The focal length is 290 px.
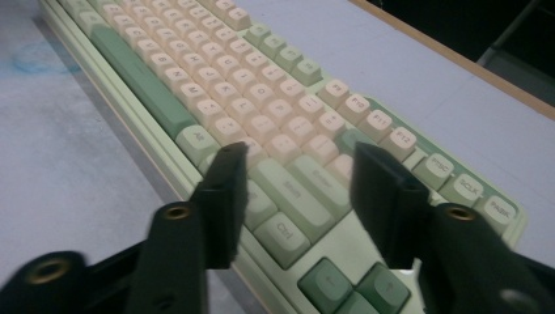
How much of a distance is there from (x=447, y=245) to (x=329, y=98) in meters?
0.150

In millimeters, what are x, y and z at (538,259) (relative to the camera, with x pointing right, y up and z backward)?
(176, -69, -191)

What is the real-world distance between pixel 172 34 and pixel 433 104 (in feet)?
0.837

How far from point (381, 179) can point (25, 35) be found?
290mm

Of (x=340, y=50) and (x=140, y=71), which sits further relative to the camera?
(x=340, y=50)

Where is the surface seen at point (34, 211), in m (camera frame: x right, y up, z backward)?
(-0.121, -0.027, -0.142)

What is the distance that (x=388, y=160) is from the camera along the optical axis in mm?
89

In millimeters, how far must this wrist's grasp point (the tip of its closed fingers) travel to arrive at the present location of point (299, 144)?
63

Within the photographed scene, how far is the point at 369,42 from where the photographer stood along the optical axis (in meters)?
0.352

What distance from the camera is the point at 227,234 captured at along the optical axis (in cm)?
7.4

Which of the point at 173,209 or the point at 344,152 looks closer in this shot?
the point at 173,209

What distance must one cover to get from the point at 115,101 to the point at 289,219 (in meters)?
0.132

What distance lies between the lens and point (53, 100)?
190 millimetres

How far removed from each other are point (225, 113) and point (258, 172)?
0.049 m

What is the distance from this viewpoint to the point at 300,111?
188mm

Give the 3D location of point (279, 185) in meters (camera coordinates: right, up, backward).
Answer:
(0.001, -0.015, -0.147)

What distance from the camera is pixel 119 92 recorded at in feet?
0.588

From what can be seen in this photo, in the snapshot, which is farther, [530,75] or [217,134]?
[530,75]

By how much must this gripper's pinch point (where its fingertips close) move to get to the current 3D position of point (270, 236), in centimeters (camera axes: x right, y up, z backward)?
(-1.2, -3.0, -1.9)

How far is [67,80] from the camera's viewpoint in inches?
8.03

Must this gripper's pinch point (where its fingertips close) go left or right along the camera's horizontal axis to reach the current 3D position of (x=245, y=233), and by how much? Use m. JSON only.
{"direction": "left", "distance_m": 0.024}

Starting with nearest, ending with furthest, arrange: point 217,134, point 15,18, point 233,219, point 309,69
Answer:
1. point 233,219
2. point 217,134
3. point 309,69
4. point 15,18

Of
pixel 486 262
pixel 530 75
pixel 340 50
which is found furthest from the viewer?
pixel 530 75

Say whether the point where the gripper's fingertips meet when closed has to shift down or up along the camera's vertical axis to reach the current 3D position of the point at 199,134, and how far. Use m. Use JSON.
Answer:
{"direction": "up", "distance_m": 0.019}

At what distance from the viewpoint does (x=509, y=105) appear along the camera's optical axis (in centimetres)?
32.3

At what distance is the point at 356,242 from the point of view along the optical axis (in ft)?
0.465

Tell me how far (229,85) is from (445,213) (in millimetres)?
154
